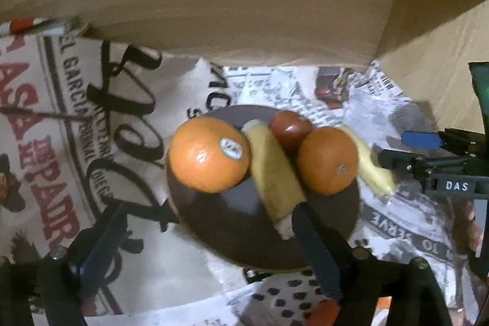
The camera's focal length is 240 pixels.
Could a parallel gripper set to 0.1 meters close around the orange at (208,152)? True or false?
=> true
What's the camera's distance to the dark plate, in m? Answer in a sentence.
=> From the lens, the dark plate is about 0.190 meters away.
depth of the orange at (208,152)
Use m. Answer in a sentence.
=> The distance between the camera and the orange at (208,152) comes out to 0.174 meters.
